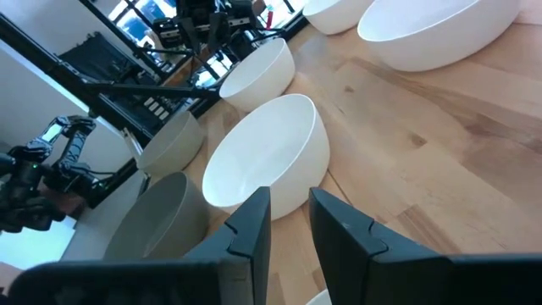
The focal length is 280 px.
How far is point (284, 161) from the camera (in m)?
0.35
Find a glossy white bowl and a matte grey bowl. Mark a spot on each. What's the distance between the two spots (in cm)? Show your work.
Glossy white bowl: at (257, 83), depth ≈ 46.6 cm
Matte grey bowl: at (161, 212), depth ≈ 43.8 cm
Offset across the image ≈ 26.0 cm
Depth offset = 46.6 - 43.8 = 2.8 cm
Straight-line distance = √(offset across the image² + depth offset²) = √(26.0² + 2.8²) = 26.2 cm
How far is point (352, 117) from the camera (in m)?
0.33
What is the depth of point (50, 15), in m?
2.18
